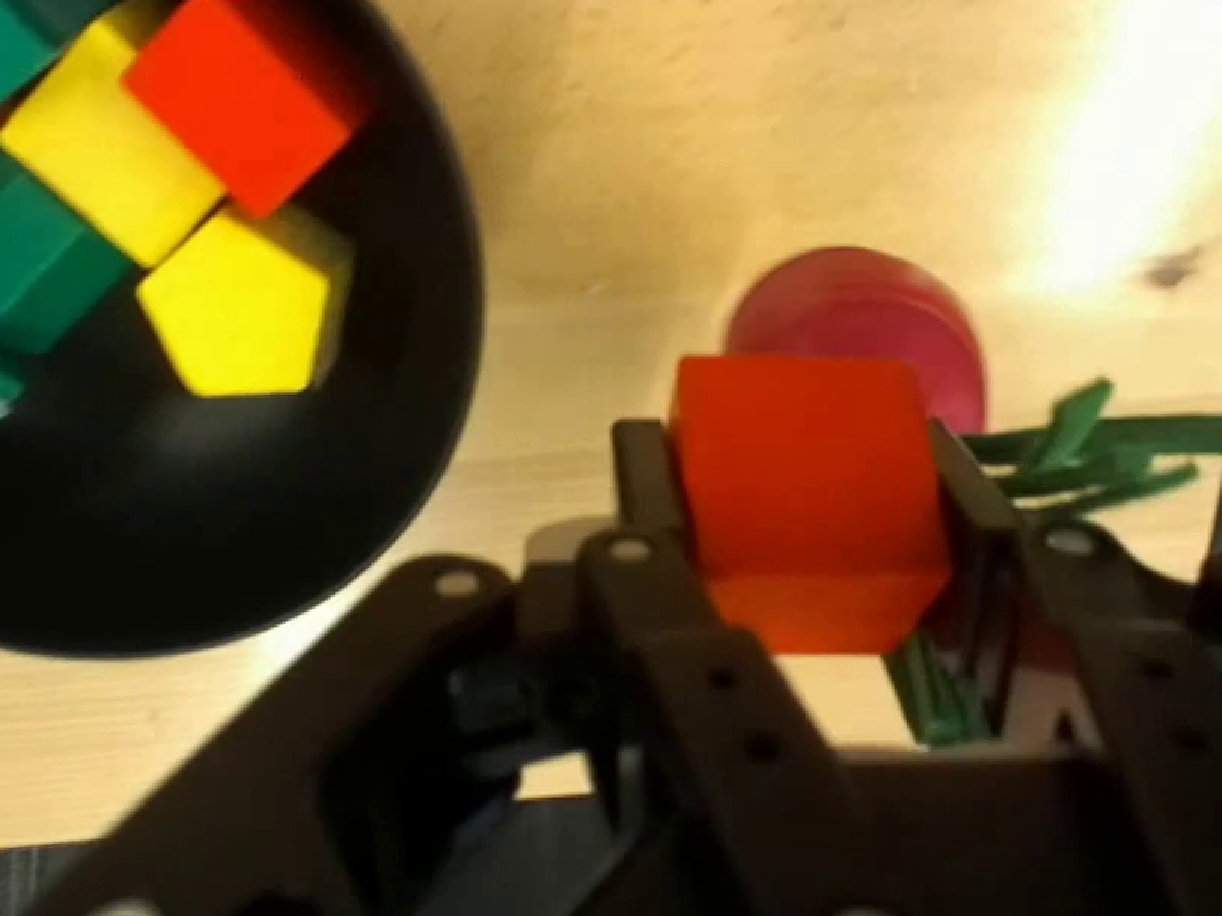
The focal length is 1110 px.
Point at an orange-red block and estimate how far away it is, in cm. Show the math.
Pixel: (809, 478)
Endpoints: (790, 357), (834, 652)
Size in pixels = √((834 − 790)² + (652 − 357)²) = 298 px
True size ≈ 4.4 cm
Distance from the camera = focal length × true size ÷ size in pixels = 1110 × 4.4 ÷ 298 = 16.4 cm
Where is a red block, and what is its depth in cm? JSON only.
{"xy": [240, 76], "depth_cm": 21.8}
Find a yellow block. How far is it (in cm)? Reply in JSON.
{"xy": [86, 139], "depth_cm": 23.4}
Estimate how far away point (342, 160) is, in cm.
26.6
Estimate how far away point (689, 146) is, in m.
0.278
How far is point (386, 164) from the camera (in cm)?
26.1
